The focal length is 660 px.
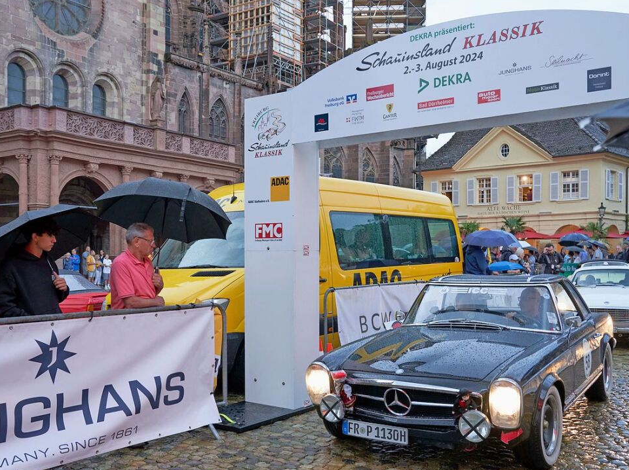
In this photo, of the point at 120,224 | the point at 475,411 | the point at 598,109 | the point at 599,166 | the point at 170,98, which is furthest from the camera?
the point at 599,166

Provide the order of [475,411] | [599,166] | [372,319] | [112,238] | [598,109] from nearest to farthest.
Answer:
[475,411]
[598,109]
[372,319]
[112,238]
[599,166]

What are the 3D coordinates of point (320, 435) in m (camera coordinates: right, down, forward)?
(0.05, 1.92, 6.35)

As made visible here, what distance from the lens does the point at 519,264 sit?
20.1 m

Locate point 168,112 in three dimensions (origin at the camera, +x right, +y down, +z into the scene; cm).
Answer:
(-777, -651, 3531)

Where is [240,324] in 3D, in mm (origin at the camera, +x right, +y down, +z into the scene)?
(-908, 1093, 8088)

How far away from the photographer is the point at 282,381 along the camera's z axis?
23.9 feet

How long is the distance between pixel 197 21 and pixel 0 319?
38.8 metres

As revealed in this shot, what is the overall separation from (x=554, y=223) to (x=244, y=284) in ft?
132

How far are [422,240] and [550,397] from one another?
6.56m

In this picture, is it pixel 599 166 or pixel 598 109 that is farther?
pixel 599 166

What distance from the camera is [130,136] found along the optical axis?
26990 mm

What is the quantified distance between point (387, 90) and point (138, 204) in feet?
9.90

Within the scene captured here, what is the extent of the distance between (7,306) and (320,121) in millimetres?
3629

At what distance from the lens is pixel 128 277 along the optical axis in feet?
20.3

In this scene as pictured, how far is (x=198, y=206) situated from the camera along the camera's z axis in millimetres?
7095

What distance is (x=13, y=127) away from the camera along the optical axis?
2393 cm

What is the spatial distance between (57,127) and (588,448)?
22.4 meters

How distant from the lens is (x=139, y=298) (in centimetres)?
613

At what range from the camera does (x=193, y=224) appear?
23.9 feet

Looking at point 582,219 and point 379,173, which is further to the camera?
point 379,173

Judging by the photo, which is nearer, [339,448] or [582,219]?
[339,448]

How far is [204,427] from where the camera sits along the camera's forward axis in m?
6.57
